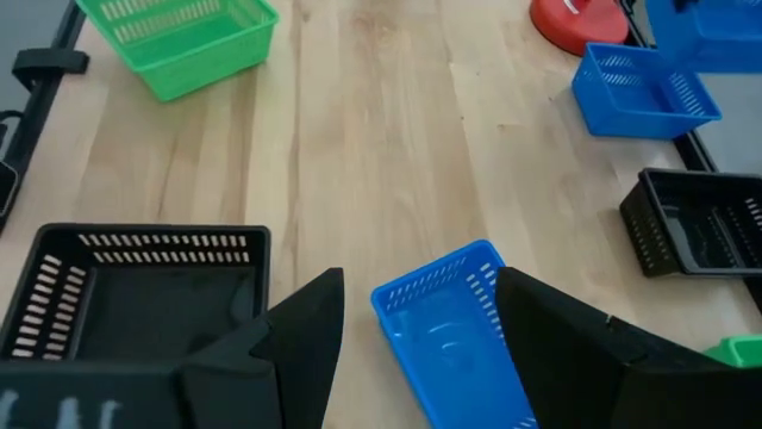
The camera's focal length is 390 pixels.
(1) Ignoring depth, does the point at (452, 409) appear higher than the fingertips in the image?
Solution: no
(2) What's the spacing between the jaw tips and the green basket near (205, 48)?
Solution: 35.7 centimetres
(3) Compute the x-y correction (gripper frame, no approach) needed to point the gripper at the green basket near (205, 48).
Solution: 18.0 centimetres to the left and 7.8 centimetres up
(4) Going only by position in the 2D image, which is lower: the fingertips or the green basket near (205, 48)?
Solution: the fingertips
